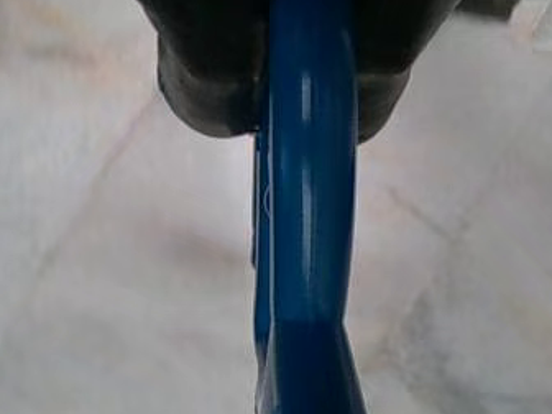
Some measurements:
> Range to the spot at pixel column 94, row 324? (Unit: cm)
about 68.0cm
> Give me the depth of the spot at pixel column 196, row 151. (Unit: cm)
about 64.9cm
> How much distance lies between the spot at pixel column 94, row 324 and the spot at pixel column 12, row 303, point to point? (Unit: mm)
about 93mm
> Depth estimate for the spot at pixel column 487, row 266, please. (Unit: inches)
about 24.8in
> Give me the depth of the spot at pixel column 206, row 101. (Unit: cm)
about 7.9cm
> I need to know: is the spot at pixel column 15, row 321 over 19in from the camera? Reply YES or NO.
YES
